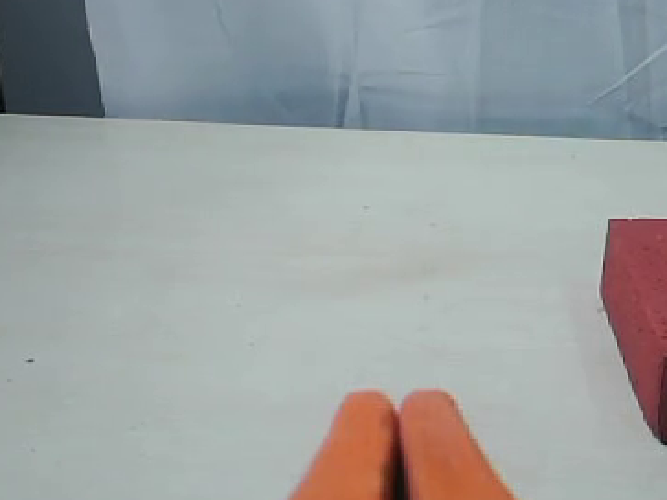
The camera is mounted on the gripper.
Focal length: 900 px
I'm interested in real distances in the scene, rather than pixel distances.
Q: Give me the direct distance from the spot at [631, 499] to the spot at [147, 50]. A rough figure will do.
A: 54 cm or so.
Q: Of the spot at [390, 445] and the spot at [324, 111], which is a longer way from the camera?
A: The spot at [324, 111] is more distant.
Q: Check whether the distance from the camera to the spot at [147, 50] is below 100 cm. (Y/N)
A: Y
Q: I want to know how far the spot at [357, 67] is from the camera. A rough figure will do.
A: 72 cm from the camera.
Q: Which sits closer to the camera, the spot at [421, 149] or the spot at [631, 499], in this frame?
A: The spot at [631, 499] is nearer.
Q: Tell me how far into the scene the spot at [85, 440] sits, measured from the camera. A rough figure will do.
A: About 40 cm from the camera.
